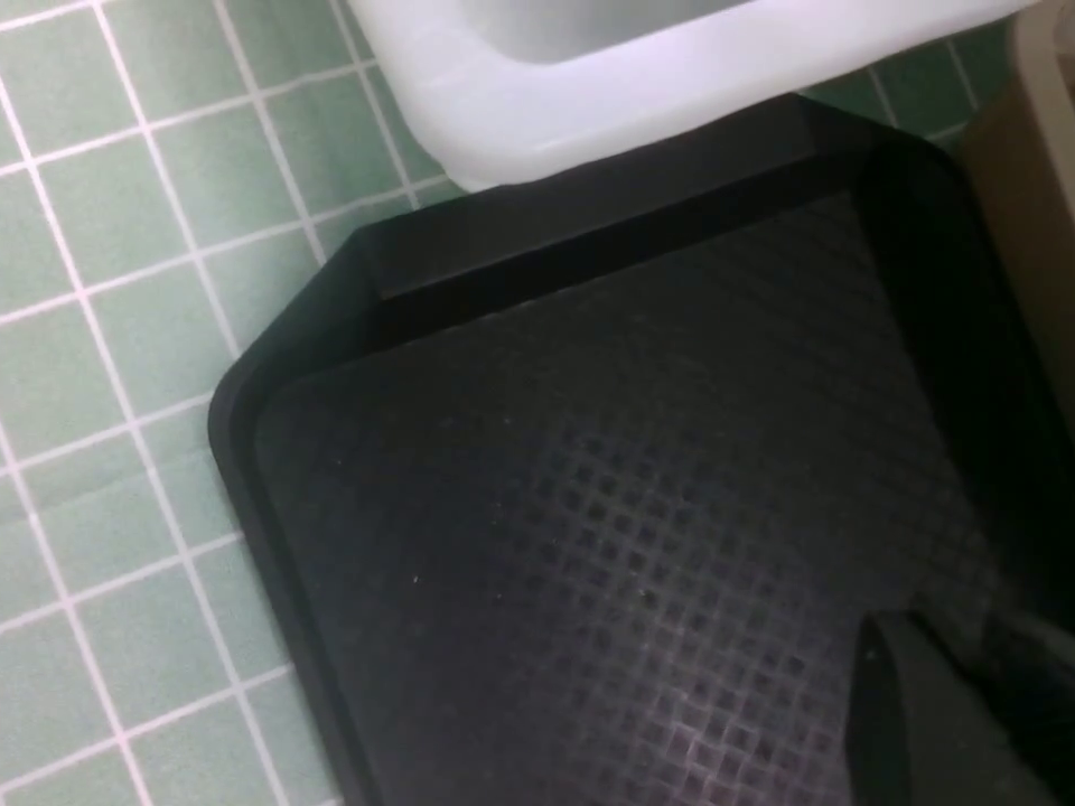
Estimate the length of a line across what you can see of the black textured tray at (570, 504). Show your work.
Actual size: about 30.6 cm
Opposite edges: (284, 638), (1034, 353)
Size in pixels = sqrt((1034 - 284)^2 + (638 - 353)^2) = 802 px
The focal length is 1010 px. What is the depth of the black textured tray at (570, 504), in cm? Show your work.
Distance = focal length * actual size / size in pixels = 1010 * 30.6 / 802 = 38.5 cm
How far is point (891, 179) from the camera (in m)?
0.409
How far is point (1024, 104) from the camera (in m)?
0.339
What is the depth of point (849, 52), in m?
0.260
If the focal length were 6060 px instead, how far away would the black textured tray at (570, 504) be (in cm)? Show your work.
Distance = focal length * actual size / size in pixels = 6060 * 30.6 / 802 = 231.2 cm
